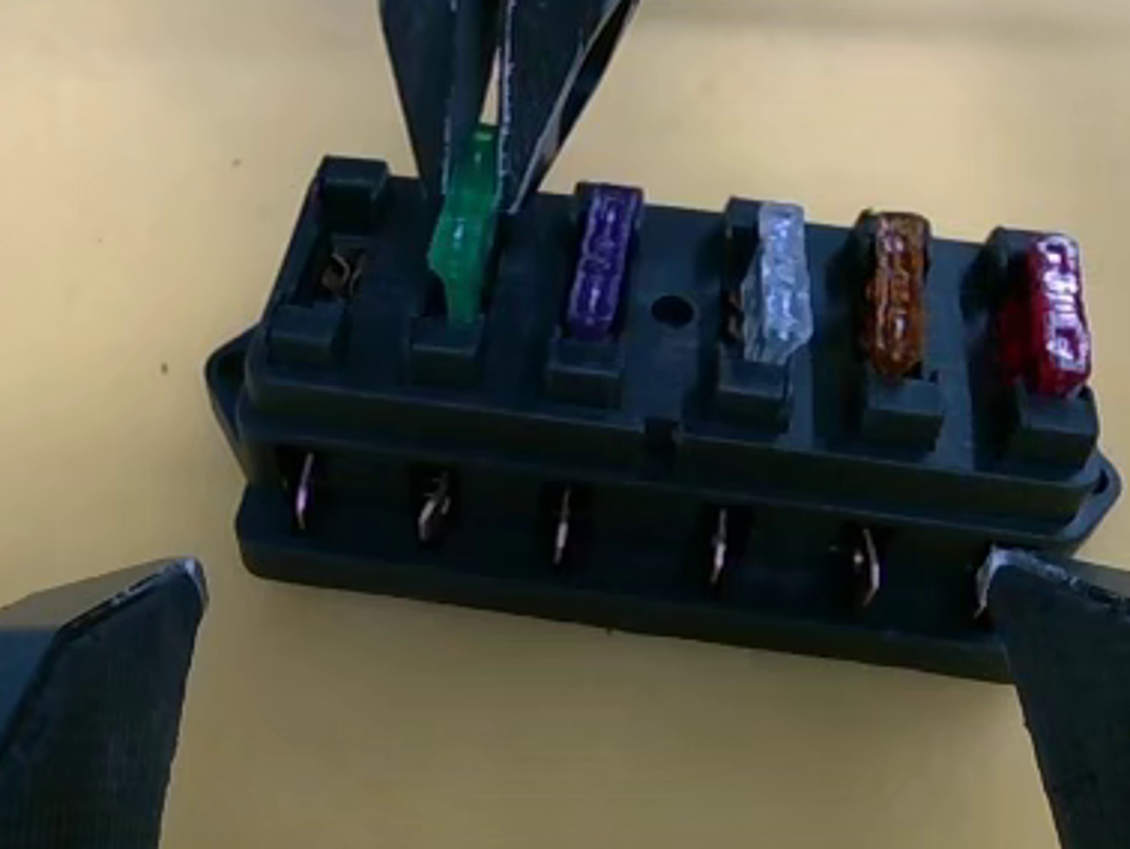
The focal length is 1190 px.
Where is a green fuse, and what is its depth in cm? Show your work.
Location: (461, 231)
Edge pixels: (446, 316), (486, 123)
Span in the image = sqrt((486 - 446)^2 + (316 - 123)^2) = 197 px
Real span: about 2.1 cm
Distance from the camera = focal length * real span / span in the image = 1190 * 2.1 / 197 = 12.7 cm
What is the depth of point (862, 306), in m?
0.13
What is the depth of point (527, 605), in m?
0.14
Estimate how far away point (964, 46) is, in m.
0.20
